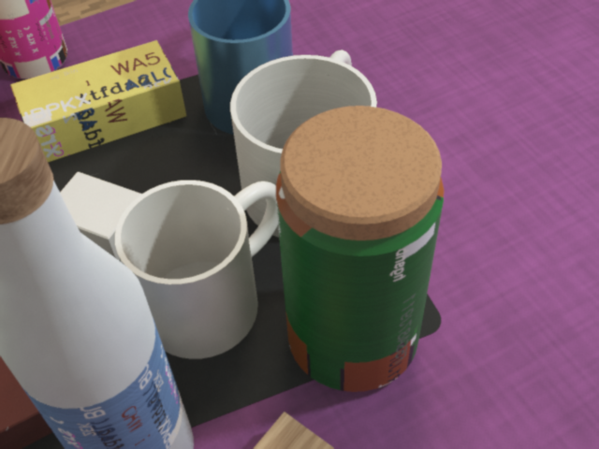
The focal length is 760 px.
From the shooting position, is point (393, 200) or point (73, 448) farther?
point (73, 448)

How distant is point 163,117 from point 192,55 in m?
0.081

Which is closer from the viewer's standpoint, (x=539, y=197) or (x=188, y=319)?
(x=188, y=319)

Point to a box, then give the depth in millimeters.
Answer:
(100, 100), 535 millimeters

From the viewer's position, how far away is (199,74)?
0.539m

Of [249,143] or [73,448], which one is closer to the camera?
[73,448]

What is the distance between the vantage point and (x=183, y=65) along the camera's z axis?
61.3cm

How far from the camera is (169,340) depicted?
434 millimetres

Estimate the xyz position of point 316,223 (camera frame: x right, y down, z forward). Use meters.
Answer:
(0.007, -0.001, 0.320)

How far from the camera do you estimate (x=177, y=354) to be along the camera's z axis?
1.463ft

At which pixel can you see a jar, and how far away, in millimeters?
[357,242], 322 millimeters

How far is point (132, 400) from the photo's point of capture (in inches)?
12.53

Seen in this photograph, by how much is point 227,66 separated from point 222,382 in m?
0.209

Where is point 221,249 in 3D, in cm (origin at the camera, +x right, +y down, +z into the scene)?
(-4.8, 1.5, 47.0)

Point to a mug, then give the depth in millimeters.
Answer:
(193, 246), 472 millimeters

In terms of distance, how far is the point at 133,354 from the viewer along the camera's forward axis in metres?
0.301

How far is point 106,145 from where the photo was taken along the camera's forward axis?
0.558 meters

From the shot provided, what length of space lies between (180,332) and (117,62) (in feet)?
0.775

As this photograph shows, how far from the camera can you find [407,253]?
1.085 ft

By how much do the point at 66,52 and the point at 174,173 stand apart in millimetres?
164
